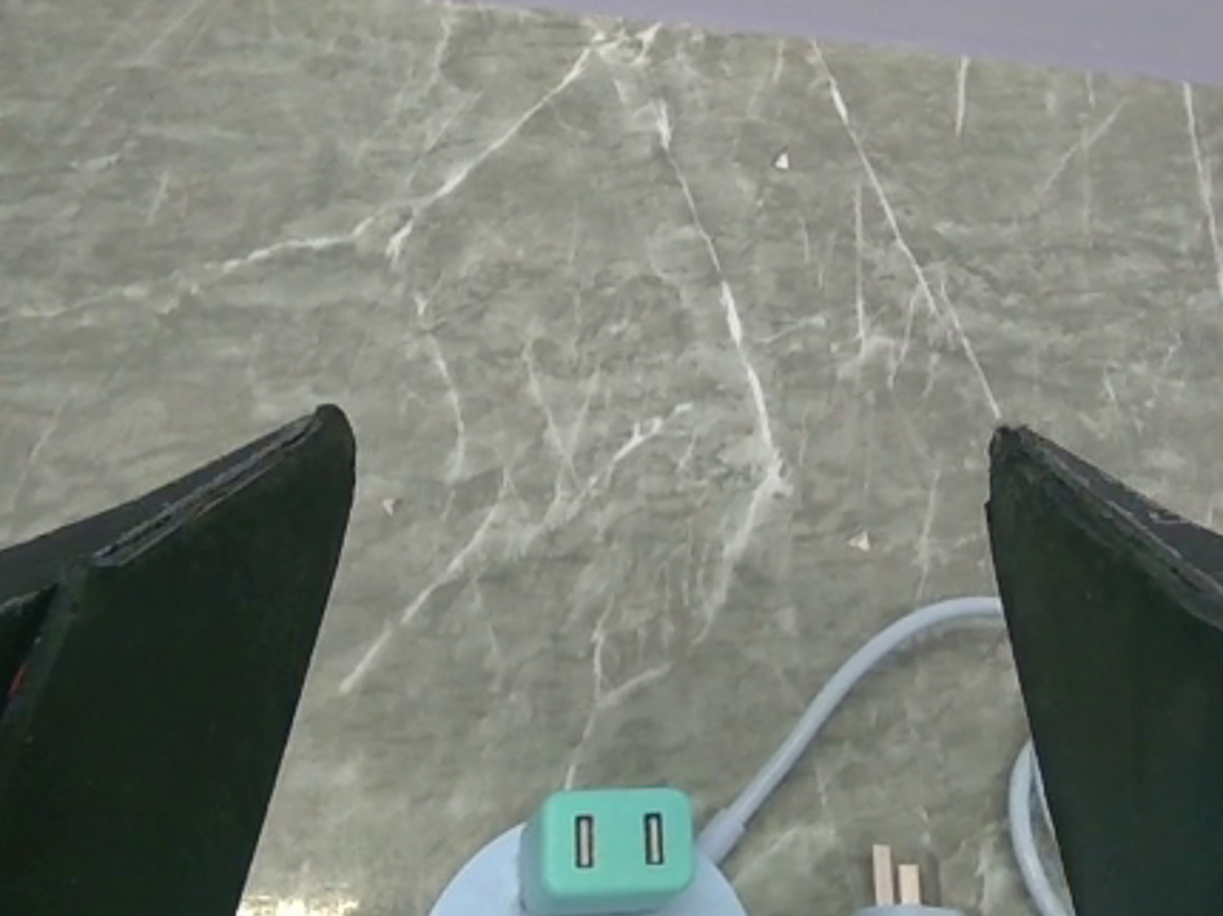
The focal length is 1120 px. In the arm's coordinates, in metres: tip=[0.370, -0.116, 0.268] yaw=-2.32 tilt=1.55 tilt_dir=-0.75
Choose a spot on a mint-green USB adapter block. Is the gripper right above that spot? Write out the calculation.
Mint-green USB adapter block: at (604, 849)
Where the gripper would land: (489, 836)
Gap right in the image ≈ 0.025 m
Gap up in the image ≈ -0.011 m
Image right, in the arm's axes = (cos(yaw), sin(yaw)) = (cos(-2.32), sin(-2.32)) = (-0.681, -0.732)
Image up, in the arm's axes = (-sin(yaw), cos(yaw)) = (0.732, -0.681)
Move = gap right * image right + gap up * image up = 0.025 * (-0.681, -0.732) + (-0.011) * (0.732, -0.681) = (-0.025, -0.011) m
New position = tip + move = (0.370, -0.116) + (-0.025, -0.011) = (0.345, -0.127) m
Distance to move = sqrt((-0.025)^2 + (-0.011)^2) = 0.027 m
Lined up (within 0.02 m)? 0.027 >= 0.02, so no
